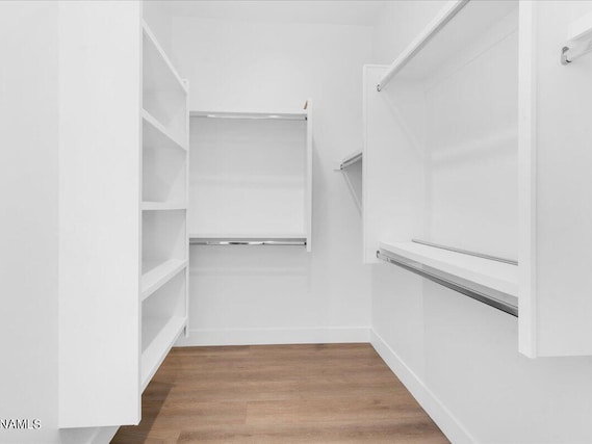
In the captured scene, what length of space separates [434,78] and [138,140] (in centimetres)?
121

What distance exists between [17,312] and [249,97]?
1886 millimetres

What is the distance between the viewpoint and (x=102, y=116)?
3.42 feet

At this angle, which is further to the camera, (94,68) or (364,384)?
(364,384)

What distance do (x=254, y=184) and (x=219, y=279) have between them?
67 centimetres

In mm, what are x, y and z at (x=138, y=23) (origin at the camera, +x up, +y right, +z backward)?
(584, -462, -1050)

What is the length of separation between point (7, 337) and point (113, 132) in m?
0.60

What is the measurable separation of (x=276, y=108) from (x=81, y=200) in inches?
63.4

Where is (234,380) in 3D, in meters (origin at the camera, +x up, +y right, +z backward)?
(-0.83, -0.32, -1.89)

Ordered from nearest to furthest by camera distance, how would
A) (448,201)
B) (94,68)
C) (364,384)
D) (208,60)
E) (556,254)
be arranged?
(556,254) < (94,68) < (448,201) < (364,384) < (208,60)

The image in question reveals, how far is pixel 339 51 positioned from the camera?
8.07 feet

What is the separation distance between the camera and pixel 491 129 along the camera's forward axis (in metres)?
1.18

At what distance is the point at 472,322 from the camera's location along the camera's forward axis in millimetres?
1295

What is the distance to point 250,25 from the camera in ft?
7.83

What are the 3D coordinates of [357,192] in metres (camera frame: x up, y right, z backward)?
(0.18, 0.38, -2.26)

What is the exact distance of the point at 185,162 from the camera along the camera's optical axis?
73.8 inches

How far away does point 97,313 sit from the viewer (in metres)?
1.04

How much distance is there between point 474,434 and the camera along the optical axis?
128 cm

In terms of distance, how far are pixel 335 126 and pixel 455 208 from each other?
4.15 ft

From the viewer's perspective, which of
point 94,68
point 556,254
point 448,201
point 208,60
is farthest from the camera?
point 208,60

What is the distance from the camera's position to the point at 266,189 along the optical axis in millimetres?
2403

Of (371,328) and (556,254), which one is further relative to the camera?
(371,328)

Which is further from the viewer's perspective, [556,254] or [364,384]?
[364,384]
